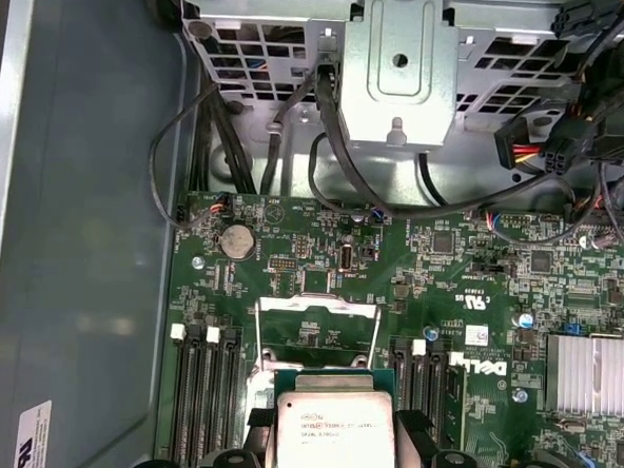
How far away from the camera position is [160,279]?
0.244m

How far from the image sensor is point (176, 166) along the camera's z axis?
25.5 cm

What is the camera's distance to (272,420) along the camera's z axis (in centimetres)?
14.1

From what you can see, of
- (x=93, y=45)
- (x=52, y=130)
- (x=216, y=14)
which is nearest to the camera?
(x=52, y=130)

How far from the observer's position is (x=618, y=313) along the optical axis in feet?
0.796

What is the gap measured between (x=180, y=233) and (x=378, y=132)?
0.140m

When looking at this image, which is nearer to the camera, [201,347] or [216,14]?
[216,14]

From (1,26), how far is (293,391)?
144mm

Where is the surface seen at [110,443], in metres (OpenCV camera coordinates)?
(-0.096, 0.099, 0.191)

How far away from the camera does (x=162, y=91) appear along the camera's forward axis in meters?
0.229

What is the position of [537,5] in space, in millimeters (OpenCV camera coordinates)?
(96, -97, 182)

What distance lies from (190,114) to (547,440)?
0.292 m

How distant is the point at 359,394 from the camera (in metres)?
0.155

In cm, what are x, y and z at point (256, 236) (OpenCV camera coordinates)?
(-3.4, 0.2, 25.4)

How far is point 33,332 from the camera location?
5.21 inches

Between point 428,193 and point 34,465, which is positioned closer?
point 34,465

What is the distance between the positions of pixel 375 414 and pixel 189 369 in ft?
0.440

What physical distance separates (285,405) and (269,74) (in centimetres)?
17.4

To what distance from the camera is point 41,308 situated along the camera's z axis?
0.136m

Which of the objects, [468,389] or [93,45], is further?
[468,389]

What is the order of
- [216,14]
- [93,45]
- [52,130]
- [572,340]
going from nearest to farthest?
[52,130] < [93,45] < [216,14] < [572,340]

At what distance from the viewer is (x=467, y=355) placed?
24.4cm

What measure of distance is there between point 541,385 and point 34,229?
264mm
